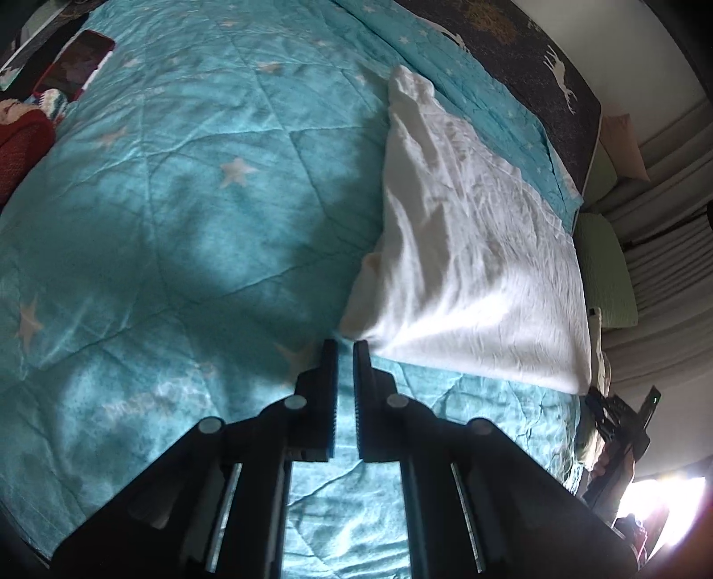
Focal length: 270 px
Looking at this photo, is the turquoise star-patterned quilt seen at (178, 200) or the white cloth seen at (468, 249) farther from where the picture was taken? Probably the white cloth.
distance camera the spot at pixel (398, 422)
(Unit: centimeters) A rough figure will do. Looks like 7 cm.
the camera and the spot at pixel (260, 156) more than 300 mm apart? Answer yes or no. No
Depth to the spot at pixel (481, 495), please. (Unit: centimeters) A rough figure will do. Roughly 4 cm from the viewpoint.
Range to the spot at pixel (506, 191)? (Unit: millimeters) I'd say 273 mm.
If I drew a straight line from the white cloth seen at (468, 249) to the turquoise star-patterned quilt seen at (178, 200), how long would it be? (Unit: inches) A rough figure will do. My estimate is 7 in.
